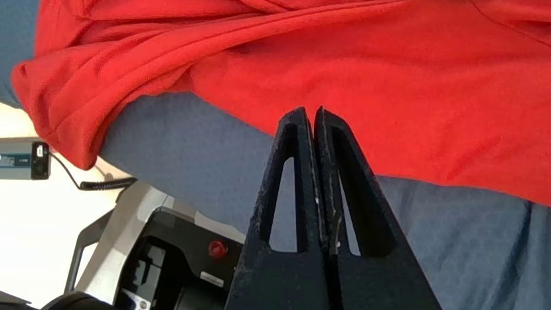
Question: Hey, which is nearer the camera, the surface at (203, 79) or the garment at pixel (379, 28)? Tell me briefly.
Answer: The garment at pixel (379, 28) is closer.

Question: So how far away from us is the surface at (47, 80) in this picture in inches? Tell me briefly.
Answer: Depth: 13.3 inches.

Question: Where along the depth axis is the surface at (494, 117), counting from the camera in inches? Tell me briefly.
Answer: It's about 8.7 inches away.

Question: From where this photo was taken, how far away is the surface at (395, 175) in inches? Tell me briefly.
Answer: About 9.5 inches from the camera.

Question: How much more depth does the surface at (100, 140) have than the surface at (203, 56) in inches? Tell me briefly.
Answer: My estimate is 3.1 inches.

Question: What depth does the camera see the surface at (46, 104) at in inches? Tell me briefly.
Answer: The surface at (46, 104) sits about 13.9 inches away.

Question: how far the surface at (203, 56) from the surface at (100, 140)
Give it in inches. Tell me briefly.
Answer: roughly 5.3 inches

